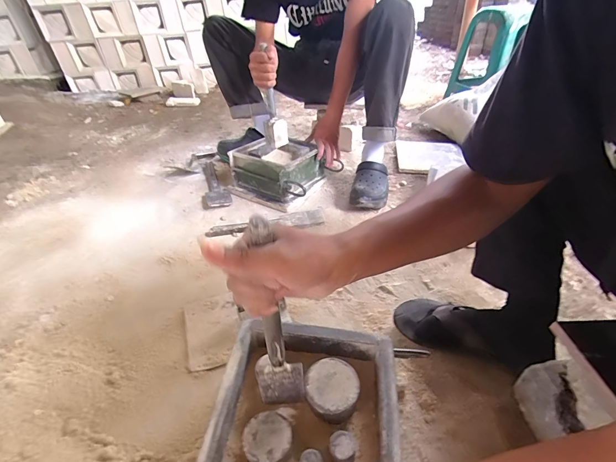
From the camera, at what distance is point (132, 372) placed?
57.4 cm

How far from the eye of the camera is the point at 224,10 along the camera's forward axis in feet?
7.738

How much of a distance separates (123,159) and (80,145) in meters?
0.310

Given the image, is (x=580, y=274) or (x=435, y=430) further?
(x=580, y=274)

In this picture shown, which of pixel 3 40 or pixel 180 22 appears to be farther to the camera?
pixel 180 22

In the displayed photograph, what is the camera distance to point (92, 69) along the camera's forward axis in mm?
1899

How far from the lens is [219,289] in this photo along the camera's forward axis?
2.359ft

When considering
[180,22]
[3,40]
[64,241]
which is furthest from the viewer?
[180,22]

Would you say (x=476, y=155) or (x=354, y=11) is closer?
(x=476, y=155)

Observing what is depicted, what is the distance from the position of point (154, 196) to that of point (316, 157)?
0.542 m

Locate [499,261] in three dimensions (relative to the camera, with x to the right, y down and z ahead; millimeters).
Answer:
(353, 57, 585)

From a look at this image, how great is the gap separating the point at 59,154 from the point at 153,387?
121.2cm

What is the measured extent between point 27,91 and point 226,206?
1721mm

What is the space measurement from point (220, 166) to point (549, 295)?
106.8 cm

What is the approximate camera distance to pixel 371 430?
0.435m

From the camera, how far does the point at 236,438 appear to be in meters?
0.426

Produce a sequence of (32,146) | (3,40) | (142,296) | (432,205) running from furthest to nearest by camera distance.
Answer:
1. (3,40)
2. (32,146)
3. (142,296)
4. (432,205)

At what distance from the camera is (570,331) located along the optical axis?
0.442 meters

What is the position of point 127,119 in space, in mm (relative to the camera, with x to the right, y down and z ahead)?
(-948, -588, 1662)

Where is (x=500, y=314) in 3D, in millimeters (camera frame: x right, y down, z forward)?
(334, 144, 549)

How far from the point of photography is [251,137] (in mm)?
1247

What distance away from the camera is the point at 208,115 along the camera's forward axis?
1.722 meters

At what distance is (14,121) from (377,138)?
170.0 cm
